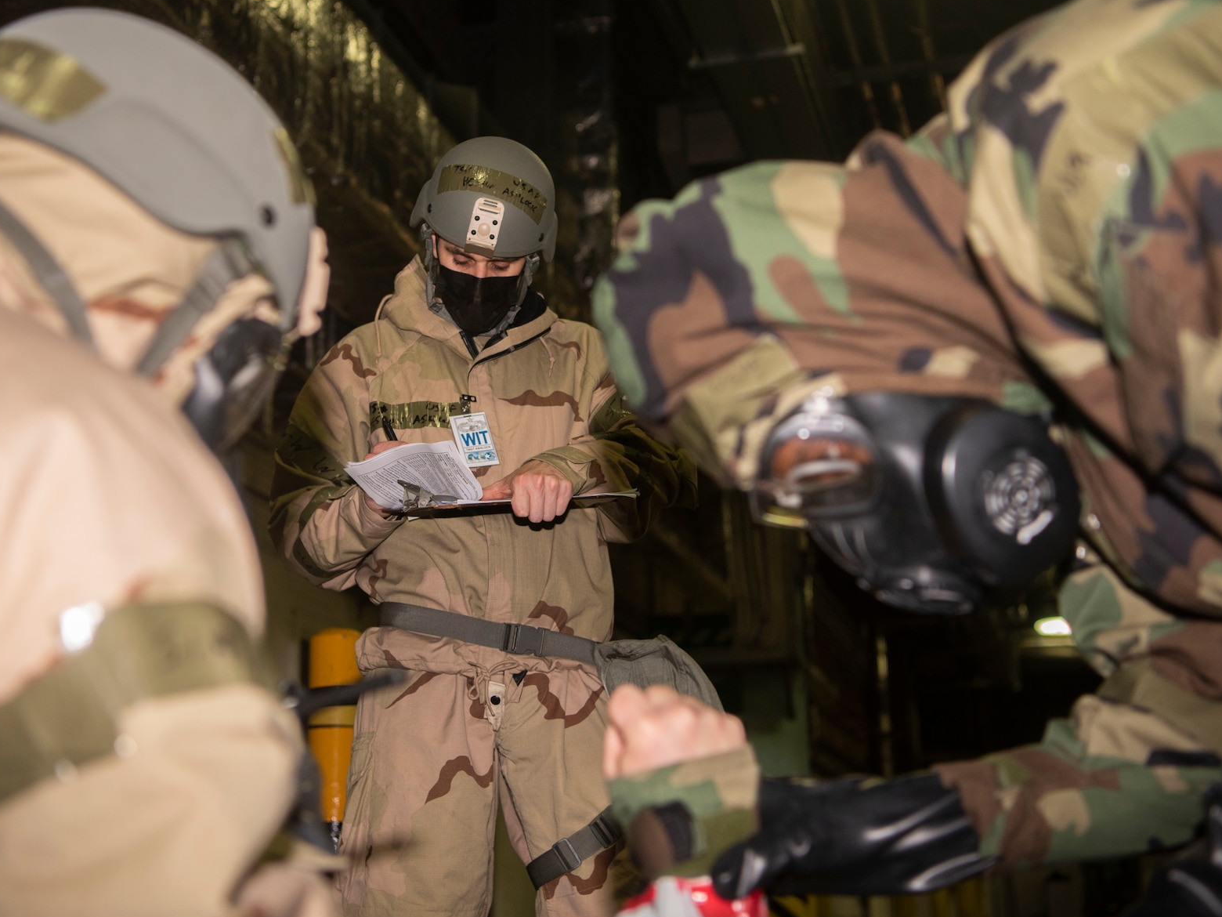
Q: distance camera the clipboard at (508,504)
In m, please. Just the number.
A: 2.05
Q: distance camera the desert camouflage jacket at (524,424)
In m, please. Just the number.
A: 2.18
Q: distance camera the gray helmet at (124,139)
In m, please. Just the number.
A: 1.24
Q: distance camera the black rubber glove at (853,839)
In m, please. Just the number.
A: 1.38
